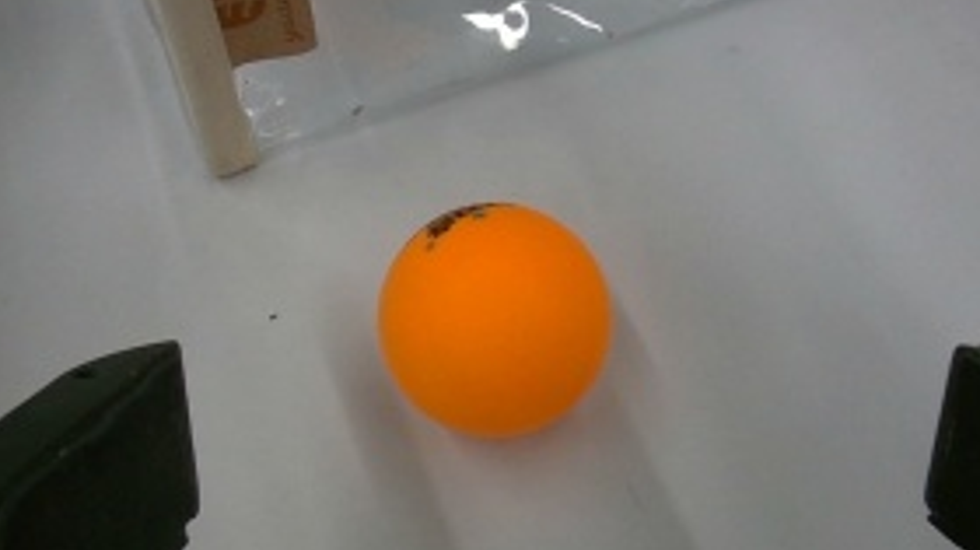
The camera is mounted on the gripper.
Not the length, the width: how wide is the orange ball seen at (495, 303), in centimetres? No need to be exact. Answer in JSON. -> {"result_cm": 4}
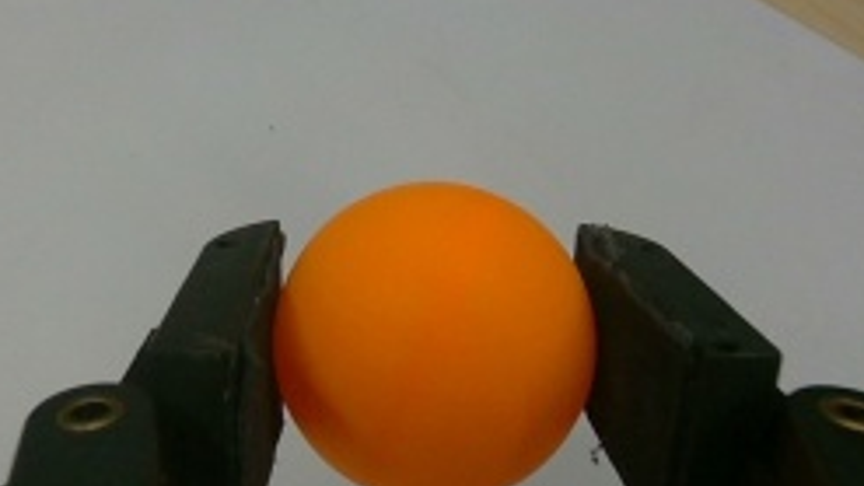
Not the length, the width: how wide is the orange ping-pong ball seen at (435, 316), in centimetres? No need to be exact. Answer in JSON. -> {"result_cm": 4}
